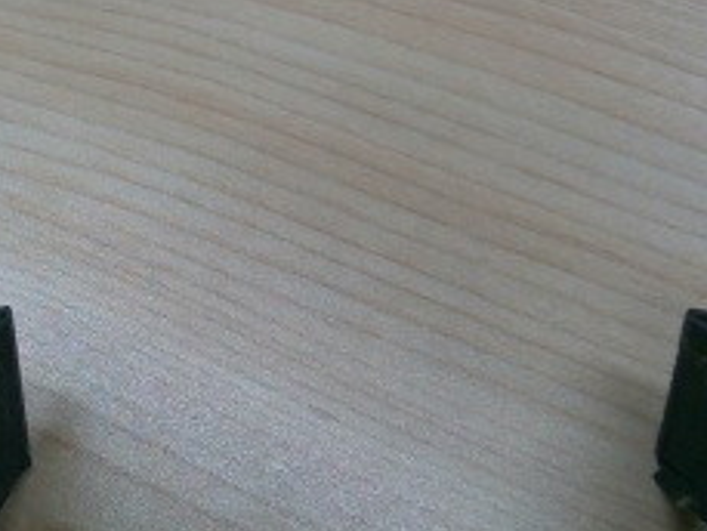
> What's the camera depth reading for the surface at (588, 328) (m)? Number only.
0.11
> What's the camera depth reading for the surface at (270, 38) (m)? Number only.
0.13
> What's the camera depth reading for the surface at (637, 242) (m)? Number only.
0.12
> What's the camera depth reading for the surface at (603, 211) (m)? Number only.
0.12
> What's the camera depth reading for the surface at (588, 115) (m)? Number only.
0.13
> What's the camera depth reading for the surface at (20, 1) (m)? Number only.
0.13
